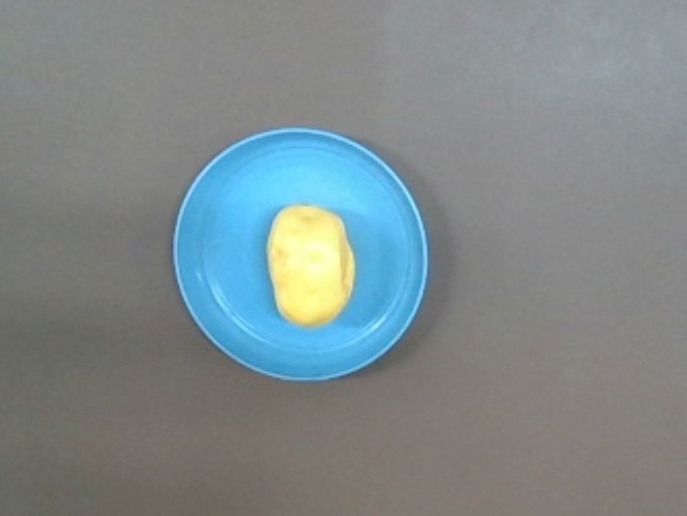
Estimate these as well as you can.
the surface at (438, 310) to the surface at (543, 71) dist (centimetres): 20.3
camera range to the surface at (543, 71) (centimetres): 59.7
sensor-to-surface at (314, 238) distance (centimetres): 59.2
